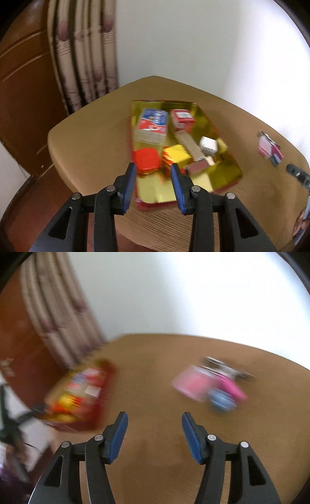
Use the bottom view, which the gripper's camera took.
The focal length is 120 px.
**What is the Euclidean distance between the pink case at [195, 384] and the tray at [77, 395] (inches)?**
12.0 in

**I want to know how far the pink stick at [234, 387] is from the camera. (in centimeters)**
17.6 cm

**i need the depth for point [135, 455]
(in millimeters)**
165 mm

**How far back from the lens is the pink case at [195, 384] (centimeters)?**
24.4 cm

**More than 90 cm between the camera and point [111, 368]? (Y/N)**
N

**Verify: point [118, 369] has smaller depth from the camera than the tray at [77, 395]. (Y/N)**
N

